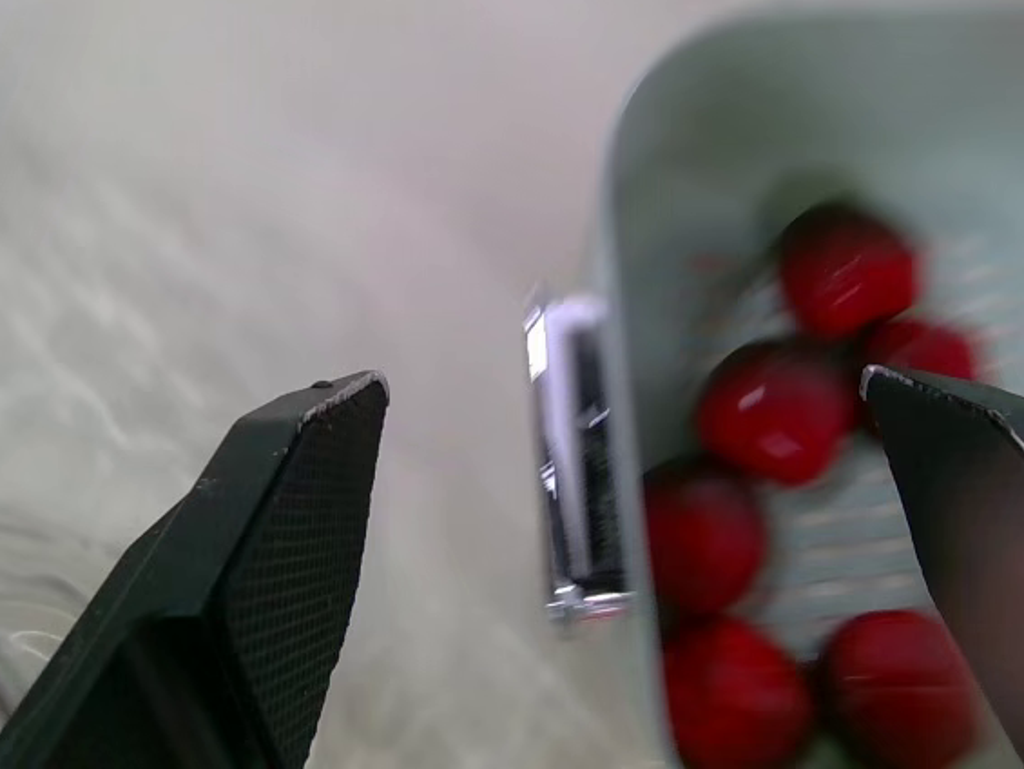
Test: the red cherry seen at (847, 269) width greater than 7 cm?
No
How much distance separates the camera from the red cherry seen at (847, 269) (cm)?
Approximately 16.9 cm
